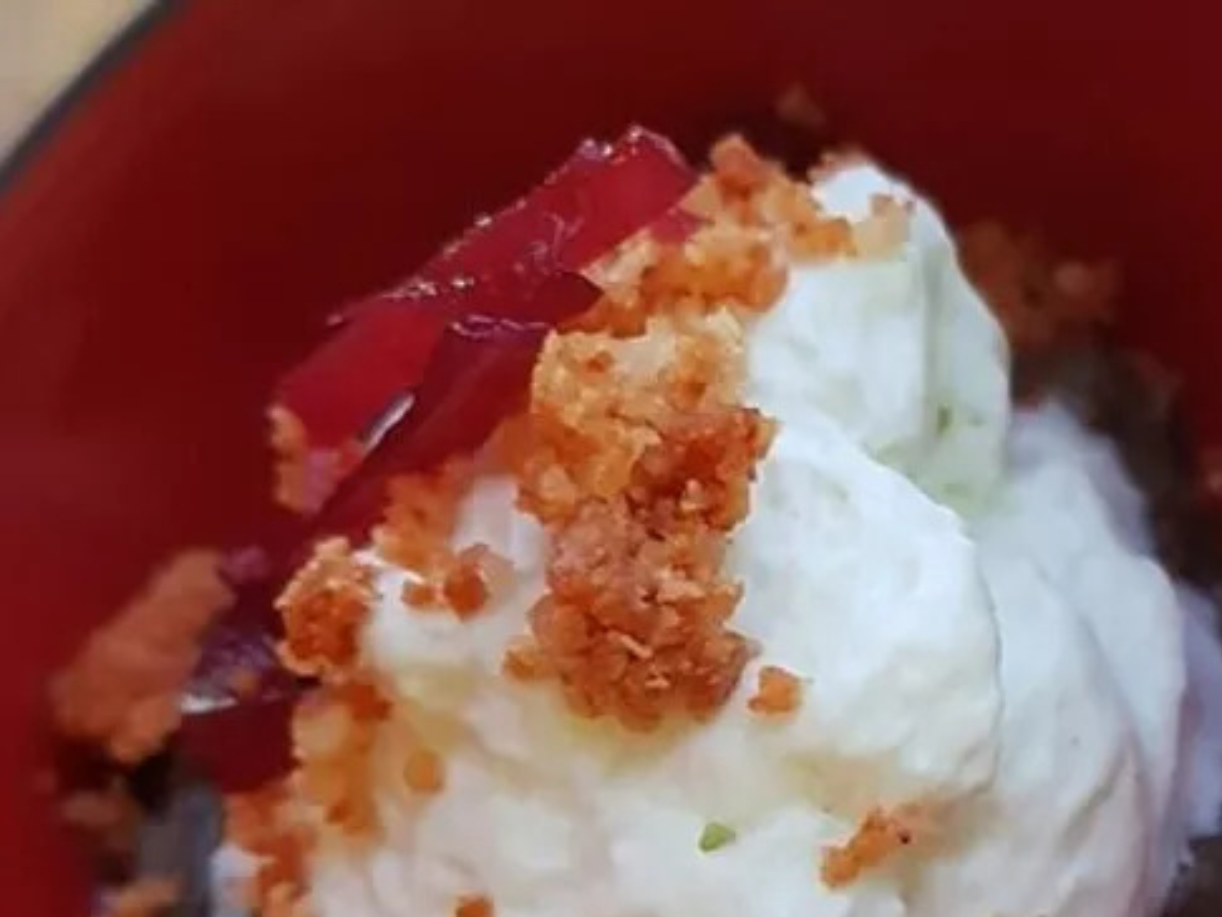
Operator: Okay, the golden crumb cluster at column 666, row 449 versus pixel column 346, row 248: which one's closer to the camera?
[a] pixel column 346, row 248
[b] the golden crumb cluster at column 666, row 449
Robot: b
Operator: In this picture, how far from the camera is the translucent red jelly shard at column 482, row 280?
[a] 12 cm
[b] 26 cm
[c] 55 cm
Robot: b
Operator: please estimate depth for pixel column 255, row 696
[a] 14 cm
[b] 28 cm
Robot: b
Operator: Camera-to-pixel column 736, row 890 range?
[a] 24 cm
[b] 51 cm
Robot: a
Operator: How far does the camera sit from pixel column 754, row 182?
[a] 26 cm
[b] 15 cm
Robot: a
